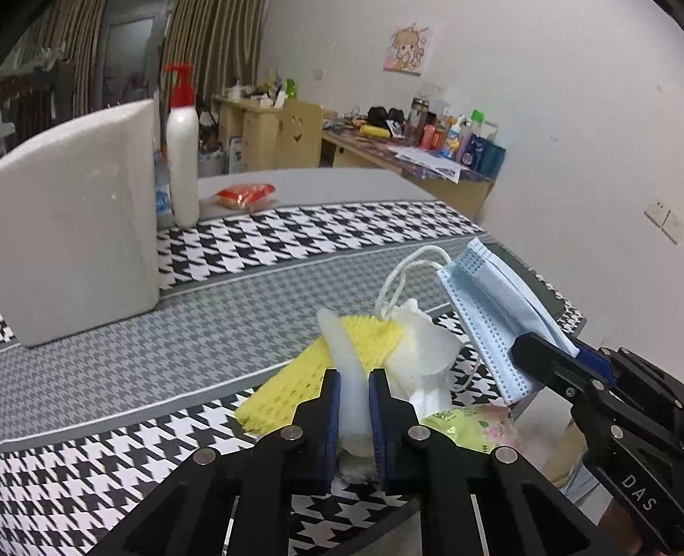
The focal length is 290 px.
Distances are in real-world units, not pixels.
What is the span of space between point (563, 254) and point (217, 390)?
3.791 ft

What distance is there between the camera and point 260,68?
2664 millimetres

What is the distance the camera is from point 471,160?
100.7cm

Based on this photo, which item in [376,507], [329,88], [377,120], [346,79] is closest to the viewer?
[376,507]

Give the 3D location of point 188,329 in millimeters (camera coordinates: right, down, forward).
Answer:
(-122, 38, 201)

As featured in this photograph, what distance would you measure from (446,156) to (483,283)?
1108mm

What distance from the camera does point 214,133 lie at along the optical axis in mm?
2473

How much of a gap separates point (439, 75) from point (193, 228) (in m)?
1.36

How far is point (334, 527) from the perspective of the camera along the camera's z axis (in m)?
0.11

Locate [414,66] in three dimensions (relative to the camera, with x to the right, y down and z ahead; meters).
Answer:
(0.357, -1.122, 1.156)

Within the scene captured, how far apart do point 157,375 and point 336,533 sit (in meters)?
0.16

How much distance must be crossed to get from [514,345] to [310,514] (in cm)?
14.1

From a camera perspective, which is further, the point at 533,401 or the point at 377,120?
the point at 377,120

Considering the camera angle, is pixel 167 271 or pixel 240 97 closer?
pixel 167 271

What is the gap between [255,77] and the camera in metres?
2.79

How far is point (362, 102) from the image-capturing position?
154.1 cm

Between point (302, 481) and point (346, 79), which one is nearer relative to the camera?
point (302, 481)

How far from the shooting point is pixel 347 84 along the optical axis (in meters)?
1.60

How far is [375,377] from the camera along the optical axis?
0.11 metres

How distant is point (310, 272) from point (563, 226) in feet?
3.38

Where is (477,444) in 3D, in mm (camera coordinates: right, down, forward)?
(77, 93, 128)

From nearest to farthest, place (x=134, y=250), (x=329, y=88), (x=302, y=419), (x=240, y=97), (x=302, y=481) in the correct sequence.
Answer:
(x=302, y=481), (x=302, y=419), (x=134, y=250), (x=329, y=88), (x=240, y=97)

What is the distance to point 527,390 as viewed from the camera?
0.11 m
